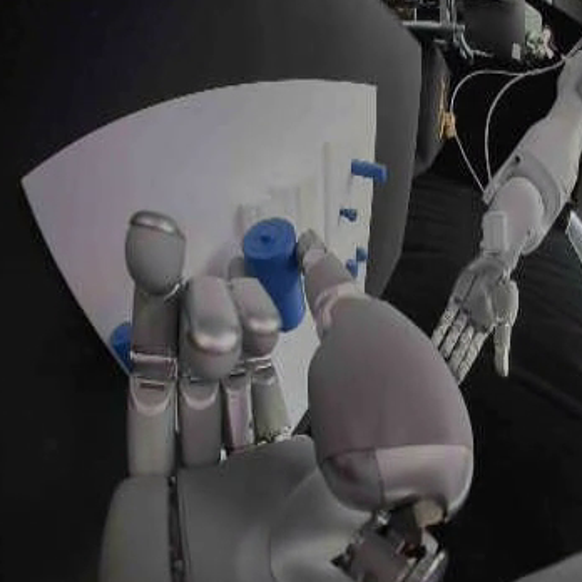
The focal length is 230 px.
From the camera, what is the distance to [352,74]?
0.715 feet

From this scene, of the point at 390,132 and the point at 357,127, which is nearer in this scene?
the point at 357,127

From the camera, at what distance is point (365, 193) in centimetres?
32.1

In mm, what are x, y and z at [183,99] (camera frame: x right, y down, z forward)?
(-59, -86, 100)

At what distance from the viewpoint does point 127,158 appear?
8.7cm

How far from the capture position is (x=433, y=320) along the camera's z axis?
102.8 cm

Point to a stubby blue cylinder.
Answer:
(276,266)

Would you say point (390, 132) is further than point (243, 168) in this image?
Yes

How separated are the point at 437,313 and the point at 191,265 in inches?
49.43

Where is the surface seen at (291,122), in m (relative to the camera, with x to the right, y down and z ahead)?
(0.001, -0.112, 0.168)

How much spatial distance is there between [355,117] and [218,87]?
19.3 cm

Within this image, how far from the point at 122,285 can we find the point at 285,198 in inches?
5.28

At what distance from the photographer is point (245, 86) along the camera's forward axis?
0.415 ft

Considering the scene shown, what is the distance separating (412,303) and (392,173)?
2.841 ft

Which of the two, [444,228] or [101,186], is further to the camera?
[444,228]

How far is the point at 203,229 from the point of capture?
0.445 feet

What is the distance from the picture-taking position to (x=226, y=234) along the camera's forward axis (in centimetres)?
15.1

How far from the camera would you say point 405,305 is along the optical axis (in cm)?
112.1
